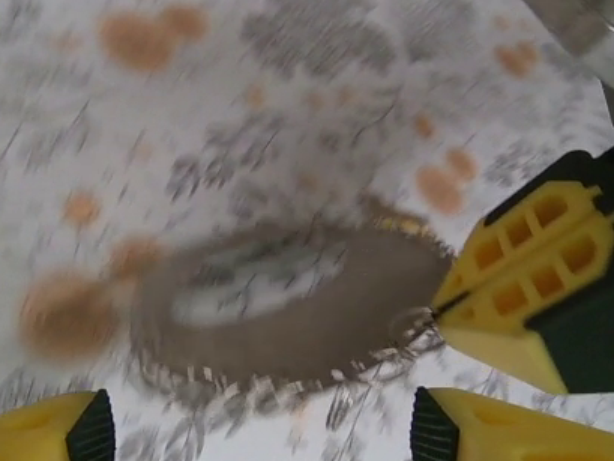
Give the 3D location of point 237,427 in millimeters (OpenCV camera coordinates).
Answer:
(-31, 86, 258)

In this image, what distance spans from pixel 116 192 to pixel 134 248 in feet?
0.101

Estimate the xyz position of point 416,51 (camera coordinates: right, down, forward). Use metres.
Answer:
(0.089, -0.146, 0.480)

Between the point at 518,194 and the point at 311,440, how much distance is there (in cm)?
14.9

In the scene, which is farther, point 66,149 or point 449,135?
point 449,135

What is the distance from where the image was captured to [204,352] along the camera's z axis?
26.6cm

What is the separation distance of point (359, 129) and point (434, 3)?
0.699ft

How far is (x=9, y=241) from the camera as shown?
0.242 metres

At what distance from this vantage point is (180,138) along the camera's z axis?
31.6 cm

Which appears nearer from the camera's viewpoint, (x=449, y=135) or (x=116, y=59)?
(x=116, y=59)

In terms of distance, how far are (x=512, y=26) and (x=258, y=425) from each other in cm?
49.5

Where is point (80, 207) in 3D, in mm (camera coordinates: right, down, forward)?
(-107, -10, 267)

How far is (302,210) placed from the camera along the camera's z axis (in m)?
0.336

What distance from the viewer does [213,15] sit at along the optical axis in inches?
14.85

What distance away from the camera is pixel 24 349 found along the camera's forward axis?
0.227 m

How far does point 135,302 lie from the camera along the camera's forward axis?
26.0 centimetres

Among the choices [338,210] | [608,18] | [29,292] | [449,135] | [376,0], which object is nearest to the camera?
[608,18]

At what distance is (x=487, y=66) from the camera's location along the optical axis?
52.6 cm

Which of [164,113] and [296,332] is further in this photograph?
[164,113]

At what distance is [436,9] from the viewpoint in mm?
532

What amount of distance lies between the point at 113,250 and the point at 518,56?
0.452 m

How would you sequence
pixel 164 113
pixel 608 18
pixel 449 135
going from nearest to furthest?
1. pixel 608 18
2. pixel 164 113
3. pixel 449 135

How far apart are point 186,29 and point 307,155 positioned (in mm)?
111
